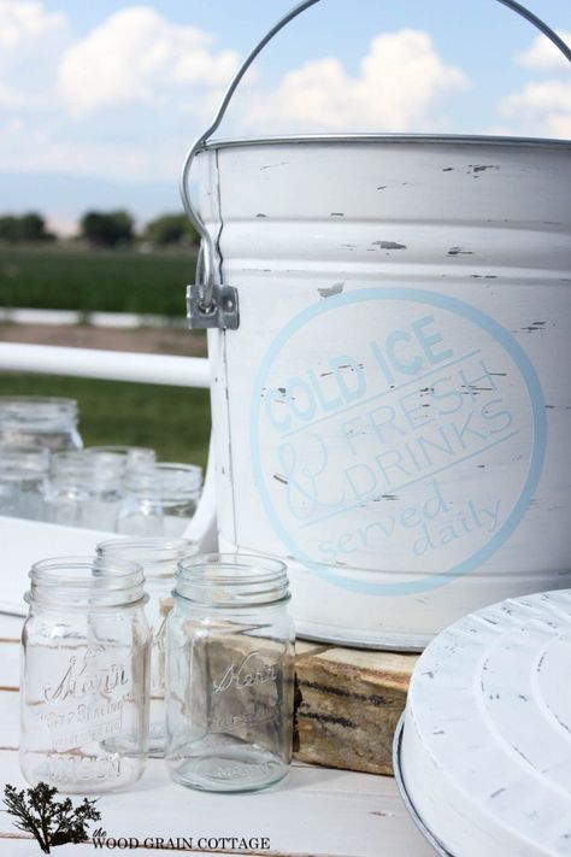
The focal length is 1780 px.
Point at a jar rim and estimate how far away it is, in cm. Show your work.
Position in the image: (86, 580)
Endpoints: (30, 580), (143, 581)
Apparent size = √((143 − 30)² + (581 − 580)²) = 113 px
Actual size ≈ 6.3 cm
Depth = focal length × actual size / apparent size = 1780 × 6.3 / 113 = 99.2 cm
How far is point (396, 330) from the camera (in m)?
1.02
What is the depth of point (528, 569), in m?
1.06
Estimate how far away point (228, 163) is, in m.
1.06
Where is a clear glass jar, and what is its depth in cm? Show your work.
Position in the image: (230, 673)
Endpoints: (228, 791), (233, 555)
Apparent size = √((233 − 228)² + (791 − 555)²) = 236 px
Actual size ≈ 13.4 cm
Depth = focal length × actual size / apparent size = 1780 × 13.4 / 236 = 101.1 cm
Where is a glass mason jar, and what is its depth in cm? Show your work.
Position in the image: (84, 675)
Endpoints: (82, 793), (87, 557)
Apparent size = √((87 − 82)² + (793 − 557)²) = 236 px
Actual size ≈ 13.1 cm
Depth = focal length × actual size / apparent size = 1780 × 13.1 / 236 = 98.8 cm
